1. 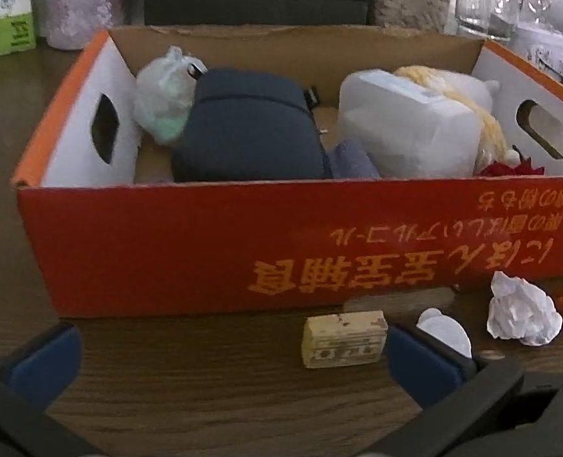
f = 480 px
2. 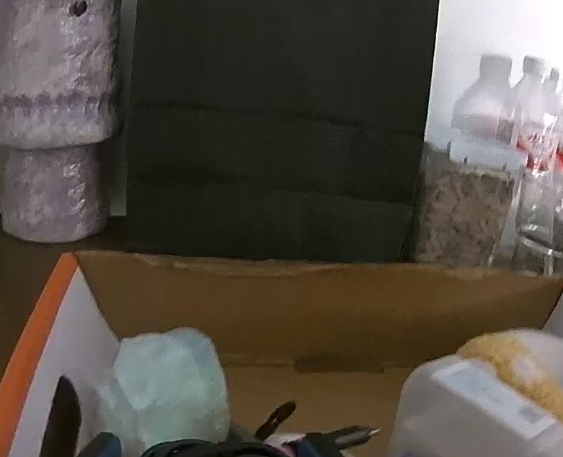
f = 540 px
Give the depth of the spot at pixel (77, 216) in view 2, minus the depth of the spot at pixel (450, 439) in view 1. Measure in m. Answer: 0.404 m
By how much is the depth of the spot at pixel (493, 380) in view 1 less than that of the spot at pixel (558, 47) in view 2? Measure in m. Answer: 0.471 m
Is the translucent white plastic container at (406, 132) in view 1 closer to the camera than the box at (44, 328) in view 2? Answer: No
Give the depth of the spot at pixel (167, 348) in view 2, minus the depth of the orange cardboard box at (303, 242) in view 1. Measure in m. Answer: 0.041 m
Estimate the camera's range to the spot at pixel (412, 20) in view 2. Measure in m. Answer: 0.425 m
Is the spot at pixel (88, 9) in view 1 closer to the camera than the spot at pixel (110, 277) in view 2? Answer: No
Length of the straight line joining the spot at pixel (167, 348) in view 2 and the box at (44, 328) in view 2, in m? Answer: 0.054 m
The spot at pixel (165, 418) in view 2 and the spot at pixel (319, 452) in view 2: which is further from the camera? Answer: The spot at pixel (165, 418) in view 2
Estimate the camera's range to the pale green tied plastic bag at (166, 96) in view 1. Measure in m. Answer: 0.287 m
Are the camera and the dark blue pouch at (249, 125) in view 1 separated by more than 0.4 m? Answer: No
